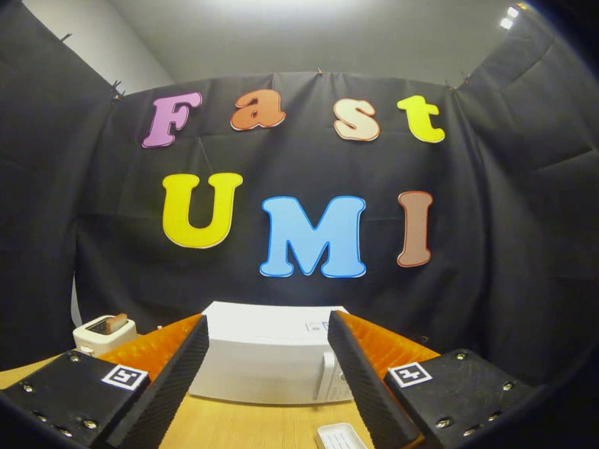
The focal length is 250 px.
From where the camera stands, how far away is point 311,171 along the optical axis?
857 mm

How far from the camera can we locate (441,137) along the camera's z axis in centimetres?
88.5

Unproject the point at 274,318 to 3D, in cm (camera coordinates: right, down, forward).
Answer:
(-5.9, 28.2, 61.2)

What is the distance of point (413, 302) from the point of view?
0.789 meters

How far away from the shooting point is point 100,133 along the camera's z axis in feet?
2.867

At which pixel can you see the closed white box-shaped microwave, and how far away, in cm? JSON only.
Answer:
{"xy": [262, 356], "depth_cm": 44.2}

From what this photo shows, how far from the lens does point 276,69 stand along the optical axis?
208.1cm

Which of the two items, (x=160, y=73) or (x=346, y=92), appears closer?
(x=346, y=92)

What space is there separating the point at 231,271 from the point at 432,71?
2676mm

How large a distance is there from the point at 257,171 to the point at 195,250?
0.392m

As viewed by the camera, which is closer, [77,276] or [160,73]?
[77,276]

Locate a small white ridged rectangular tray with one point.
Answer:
[341, 444]

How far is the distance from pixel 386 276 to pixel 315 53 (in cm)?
231.0

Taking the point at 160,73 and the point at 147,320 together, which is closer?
the point at 147,320

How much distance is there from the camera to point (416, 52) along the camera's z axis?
1611 millimetres

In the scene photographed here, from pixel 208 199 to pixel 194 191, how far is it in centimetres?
7.0

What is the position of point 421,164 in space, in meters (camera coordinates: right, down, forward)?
(0.476, -0.257, 0.861)

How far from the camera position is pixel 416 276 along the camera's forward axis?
0.799m

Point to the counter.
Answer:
(239,433)

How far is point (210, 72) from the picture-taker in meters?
2.112
